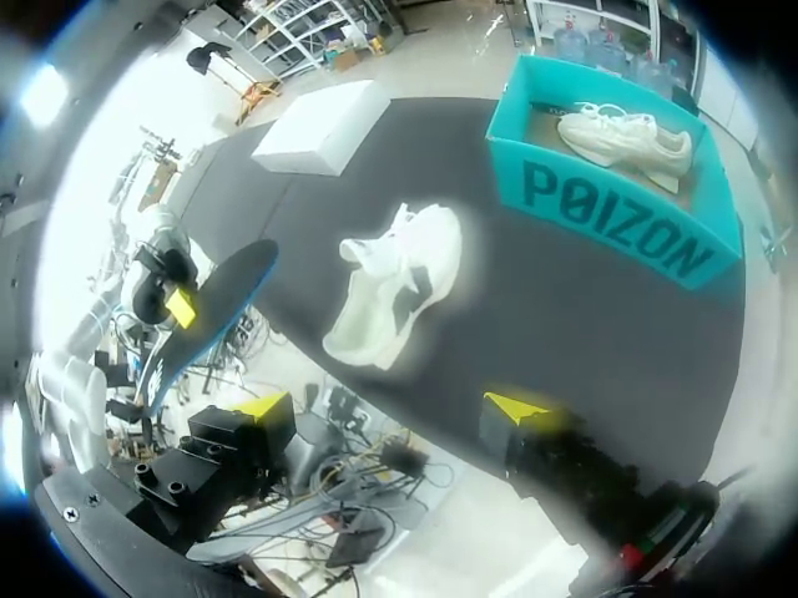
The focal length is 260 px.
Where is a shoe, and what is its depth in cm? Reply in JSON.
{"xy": [405, 268], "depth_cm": 36.0}
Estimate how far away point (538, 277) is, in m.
0.355
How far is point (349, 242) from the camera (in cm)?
31.5
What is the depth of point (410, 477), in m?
0.945
